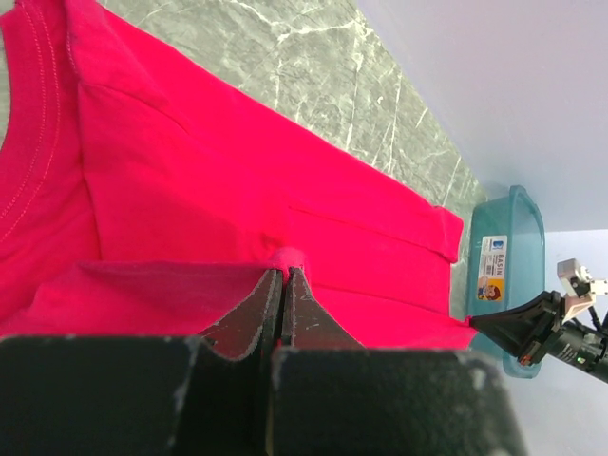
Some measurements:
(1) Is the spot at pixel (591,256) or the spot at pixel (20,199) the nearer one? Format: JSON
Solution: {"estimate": "spot at pixel (20,199)"}
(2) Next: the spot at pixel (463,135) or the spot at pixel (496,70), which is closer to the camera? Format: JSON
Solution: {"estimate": "spot at pixel (496,70)"}
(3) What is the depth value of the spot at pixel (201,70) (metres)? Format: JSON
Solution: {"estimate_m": 0.322}
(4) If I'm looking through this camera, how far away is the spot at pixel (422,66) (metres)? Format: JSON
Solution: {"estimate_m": 0.579}
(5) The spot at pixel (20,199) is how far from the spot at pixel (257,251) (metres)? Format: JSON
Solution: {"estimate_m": 0.191}
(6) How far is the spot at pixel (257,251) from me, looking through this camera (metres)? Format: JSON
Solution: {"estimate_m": 0.361}
